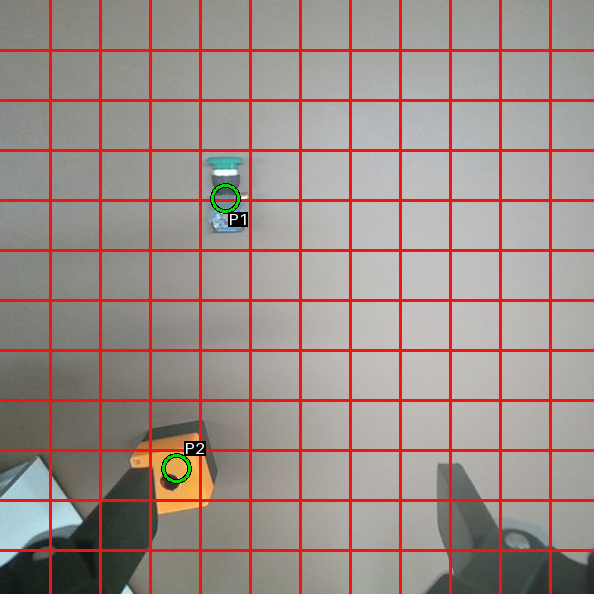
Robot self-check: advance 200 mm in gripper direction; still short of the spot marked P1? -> Yes
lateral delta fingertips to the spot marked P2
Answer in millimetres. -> Left 157 mm
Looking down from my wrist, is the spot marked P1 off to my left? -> Yes
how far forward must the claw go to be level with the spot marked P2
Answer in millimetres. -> Approx. 358 mm
